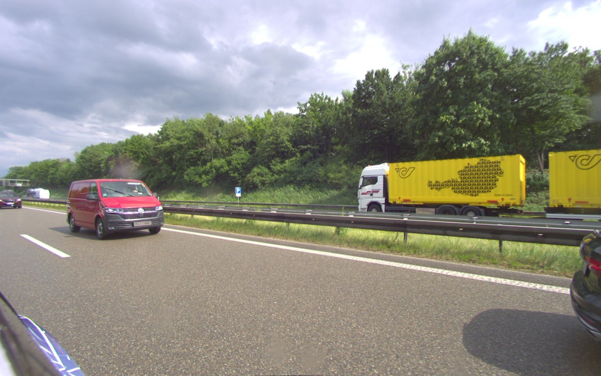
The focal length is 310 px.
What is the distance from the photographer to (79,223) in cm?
1101

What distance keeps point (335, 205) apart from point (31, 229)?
91.3 ft

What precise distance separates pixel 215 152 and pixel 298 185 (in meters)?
29.3

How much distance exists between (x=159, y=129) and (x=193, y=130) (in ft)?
53.6

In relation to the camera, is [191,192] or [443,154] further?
[191,192]

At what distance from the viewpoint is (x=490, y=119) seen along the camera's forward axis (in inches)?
1047

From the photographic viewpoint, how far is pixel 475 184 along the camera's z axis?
1810cm

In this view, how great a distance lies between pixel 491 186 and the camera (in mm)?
17562

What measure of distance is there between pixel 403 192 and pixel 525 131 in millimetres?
18891

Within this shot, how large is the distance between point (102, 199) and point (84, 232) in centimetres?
126

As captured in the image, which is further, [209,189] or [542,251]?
[209,189]

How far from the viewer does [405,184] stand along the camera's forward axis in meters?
20.8

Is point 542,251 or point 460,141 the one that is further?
point 460,141

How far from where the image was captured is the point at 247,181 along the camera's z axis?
2025 inches

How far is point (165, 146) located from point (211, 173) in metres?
12.9

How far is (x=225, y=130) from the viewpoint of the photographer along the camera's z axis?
69983mm

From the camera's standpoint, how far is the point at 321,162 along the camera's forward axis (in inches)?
1891

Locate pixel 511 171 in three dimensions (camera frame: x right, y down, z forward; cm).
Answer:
(1178, -82, 1709)

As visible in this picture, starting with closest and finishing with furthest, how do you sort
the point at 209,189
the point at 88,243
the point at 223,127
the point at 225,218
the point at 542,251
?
the point at 542,251
the point at 88,243
the point at 225,218
the point at 209,189
the point at 223,127

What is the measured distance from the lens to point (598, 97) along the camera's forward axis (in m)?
30.1

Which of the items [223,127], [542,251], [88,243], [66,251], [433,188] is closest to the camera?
[542,251]

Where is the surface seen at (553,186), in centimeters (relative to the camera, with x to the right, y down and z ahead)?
(1305, -1, 1579)

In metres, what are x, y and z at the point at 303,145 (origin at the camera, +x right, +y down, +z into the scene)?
(1.38, -6.85, 53.48)
